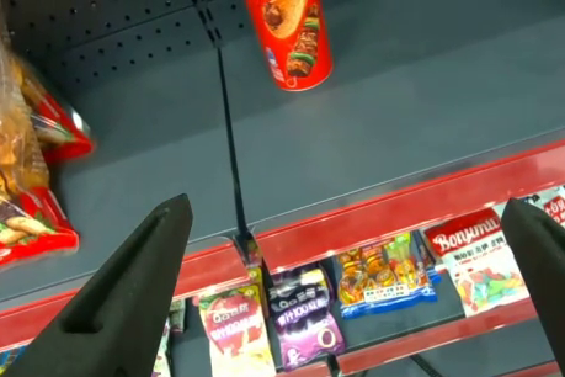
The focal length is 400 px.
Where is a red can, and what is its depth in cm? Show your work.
Position in the image: (288, 20)
Opposite edges: (262, 48), (327, 33)
Apparent size = √((327 - 262)² + (48 - 33)²) = 67 px
Actual size ≈ 6.3 cm
Depth = focal length × actual size / apparent size = 400 × 6.3 / 67 = 37.6 cm
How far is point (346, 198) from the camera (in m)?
0.33
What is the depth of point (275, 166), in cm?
36.2
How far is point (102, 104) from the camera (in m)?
0.48
